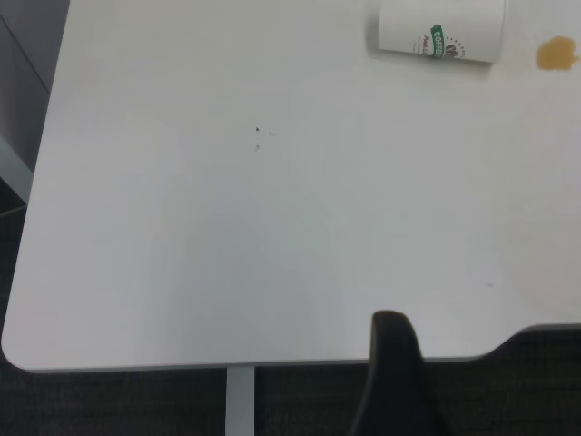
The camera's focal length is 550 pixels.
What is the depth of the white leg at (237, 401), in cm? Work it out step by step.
Physical size ~ 6.9 cm
Edges: (226, 401), (254, 401)
Apparent size = 254 - 226 = 28 px
Depth = focal length * physical size / apparent size = 550 * 6.9 / 28 = 135.5 cm
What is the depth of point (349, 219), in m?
0.52
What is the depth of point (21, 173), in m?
0.62
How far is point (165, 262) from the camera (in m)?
0.51
